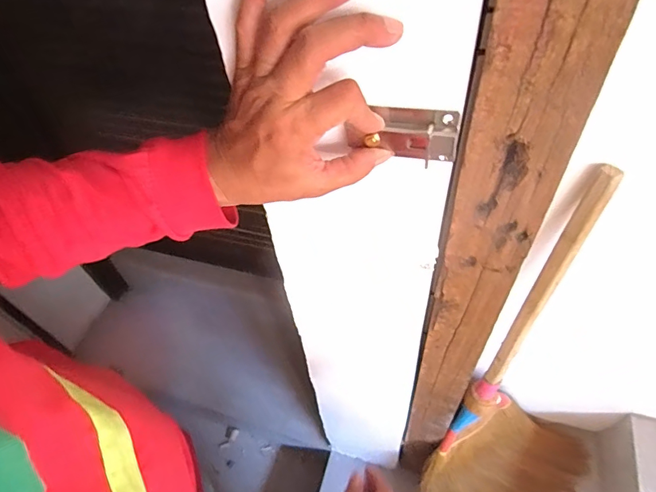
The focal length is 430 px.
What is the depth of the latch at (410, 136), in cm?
29.5
